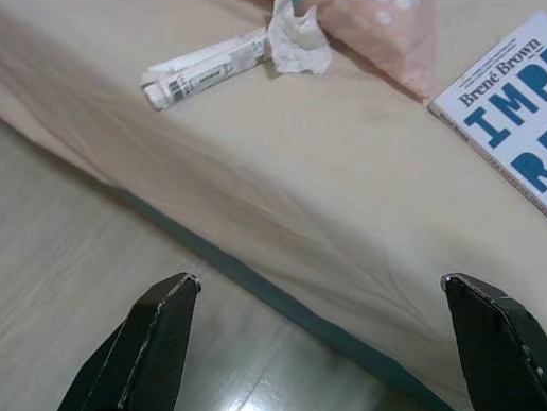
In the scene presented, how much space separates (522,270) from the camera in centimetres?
36.5

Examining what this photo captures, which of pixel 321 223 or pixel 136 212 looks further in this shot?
pixel 136 212

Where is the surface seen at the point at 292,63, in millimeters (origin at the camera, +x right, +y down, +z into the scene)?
(19, -140, 425)

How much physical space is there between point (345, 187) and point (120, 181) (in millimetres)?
294

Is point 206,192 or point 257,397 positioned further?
point 257,397

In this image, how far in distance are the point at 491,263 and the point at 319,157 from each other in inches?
7.04

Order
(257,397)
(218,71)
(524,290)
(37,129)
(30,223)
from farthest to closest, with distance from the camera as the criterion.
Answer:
1. (30,223)
2. (257,397)
3. (37,129)
4. (218,71)
5. (524,290)

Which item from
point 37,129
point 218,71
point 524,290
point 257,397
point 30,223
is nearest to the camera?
point 524,290

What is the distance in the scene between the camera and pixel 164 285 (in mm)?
107

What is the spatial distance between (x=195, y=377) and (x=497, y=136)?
0.580 metres

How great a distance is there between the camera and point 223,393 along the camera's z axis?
702 mm

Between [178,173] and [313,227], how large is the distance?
0.156m

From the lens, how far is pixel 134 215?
824 millimetres

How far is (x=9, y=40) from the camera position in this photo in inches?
18.36

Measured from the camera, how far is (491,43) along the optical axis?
0.470 meters

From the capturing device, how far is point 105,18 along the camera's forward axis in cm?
43.1

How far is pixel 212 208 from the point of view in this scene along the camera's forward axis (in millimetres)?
454

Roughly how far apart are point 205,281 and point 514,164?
21.55 inches

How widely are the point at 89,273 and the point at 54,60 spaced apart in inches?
17.26

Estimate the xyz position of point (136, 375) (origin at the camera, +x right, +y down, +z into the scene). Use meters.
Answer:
(-0.023, 0.029, 0.073)

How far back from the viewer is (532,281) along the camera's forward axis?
36.2 cm

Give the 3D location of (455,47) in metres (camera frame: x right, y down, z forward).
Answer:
(0.201, -0.174, 0.464)
